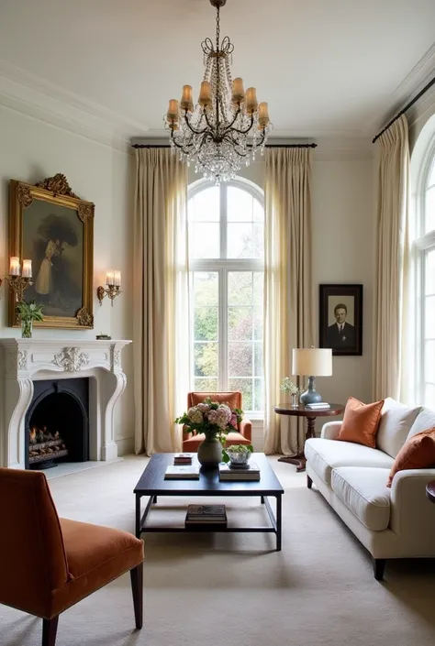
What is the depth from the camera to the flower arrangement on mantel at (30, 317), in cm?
512.9
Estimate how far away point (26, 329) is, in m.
5.121
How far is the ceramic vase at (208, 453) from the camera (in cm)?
407.8
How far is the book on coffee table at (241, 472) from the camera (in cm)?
383.6
